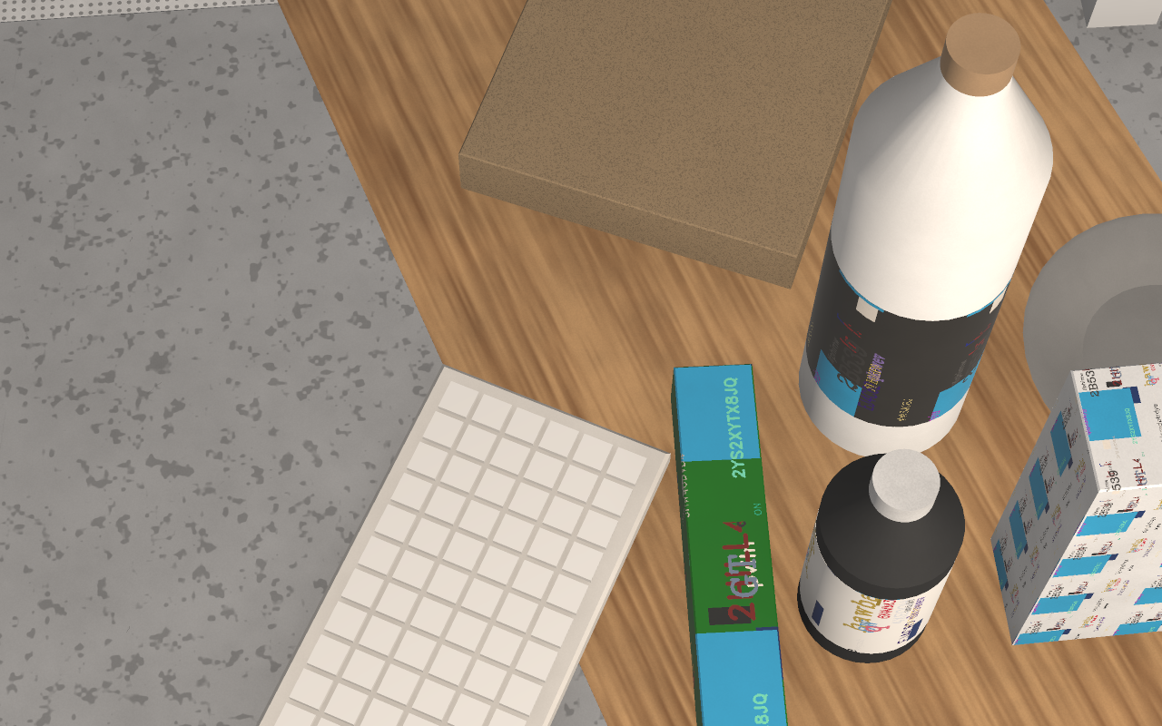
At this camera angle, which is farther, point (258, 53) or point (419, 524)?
point (258, 53)

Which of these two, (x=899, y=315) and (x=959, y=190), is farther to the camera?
(x=899, y=315)

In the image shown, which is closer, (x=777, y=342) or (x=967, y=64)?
(x=967, y=64)

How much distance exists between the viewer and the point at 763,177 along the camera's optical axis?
1.151 m

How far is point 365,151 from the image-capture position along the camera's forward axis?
1.200 meters

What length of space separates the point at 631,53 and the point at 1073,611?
39.2 cm

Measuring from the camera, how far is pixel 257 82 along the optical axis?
1.221 meters

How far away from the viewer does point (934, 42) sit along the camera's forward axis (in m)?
1.236

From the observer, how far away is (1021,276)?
116.7cm

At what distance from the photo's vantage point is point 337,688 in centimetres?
104.2

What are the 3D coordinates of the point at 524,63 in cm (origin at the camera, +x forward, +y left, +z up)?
(118.3, 3.1, 16.6)

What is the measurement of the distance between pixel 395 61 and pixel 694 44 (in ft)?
0.572

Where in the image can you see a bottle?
[879, 555]

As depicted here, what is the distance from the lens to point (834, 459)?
1.117m

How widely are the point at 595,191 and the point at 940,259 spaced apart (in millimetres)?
269

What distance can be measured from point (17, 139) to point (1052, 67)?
591 mm

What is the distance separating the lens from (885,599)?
98.6cm

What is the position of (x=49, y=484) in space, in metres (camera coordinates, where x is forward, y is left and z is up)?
(1.108, 0.276, -0.063)
